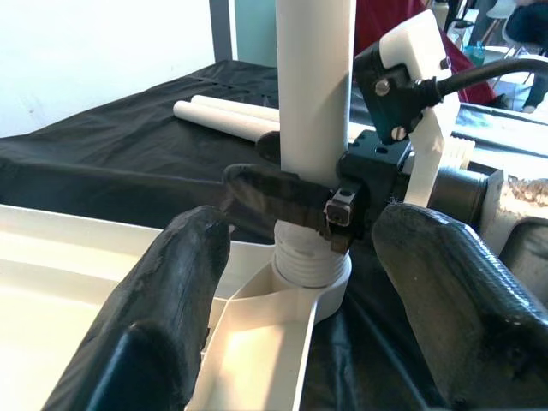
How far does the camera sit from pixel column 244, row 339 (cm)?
approx. 21.8 cm

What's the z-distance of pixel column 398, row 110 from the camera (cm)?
approx. 15.3 cm

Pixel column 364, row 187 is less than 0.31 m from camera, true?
yes

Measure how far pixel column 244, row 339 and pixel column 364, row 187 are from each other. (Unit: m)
approx. 0.122 m

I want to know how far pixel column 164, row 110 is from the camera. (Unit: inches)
approx. 20.3 in

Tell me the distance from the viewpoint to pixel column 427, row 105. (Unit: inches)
approx. 5.7 in

